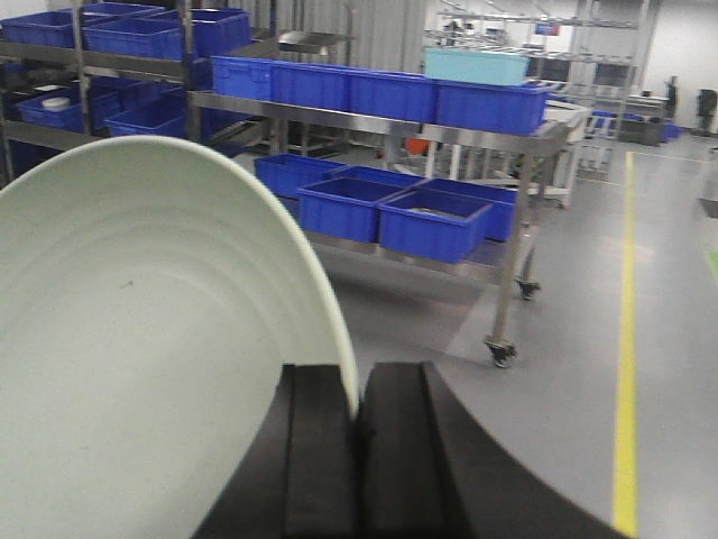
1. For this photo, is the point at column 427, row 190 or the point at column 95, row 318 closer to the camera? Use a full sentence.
Weighing the point at column 427, row 190 against the point at column 95, row 318 for camera distance, the nearer is the point at column 95, row 318.
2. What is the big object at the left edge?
It is a pale, off-white plate.
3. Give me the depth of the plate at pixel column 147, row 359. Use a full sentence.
As far as I can tell, the plate at pixel column 147, row 359 is 0.18 m from the camera.
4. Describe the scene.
A dark gripper is at the bottom of the view, with a large pale, round plate-like object beside it on the left. Behind it, metal racks hold many open blue bins in a large indoor space. A yellow stripe runs along the grey floor on the right.
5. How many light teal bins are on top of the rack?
Just one.
